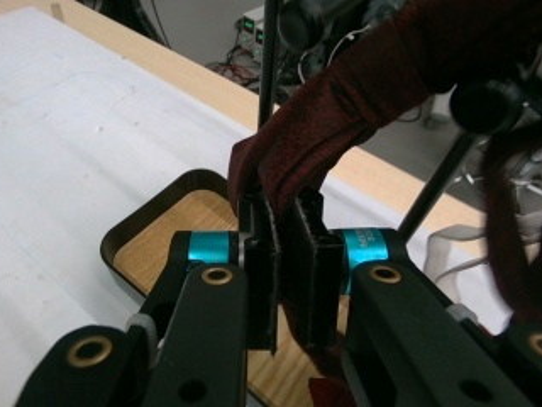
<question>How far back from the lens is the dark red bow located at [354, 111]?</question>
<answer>89mm.</answer>
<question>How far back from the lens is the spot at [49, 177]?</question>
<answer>280mm.</answer>
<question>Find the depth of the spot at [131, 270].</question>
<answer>229mm.</answer>
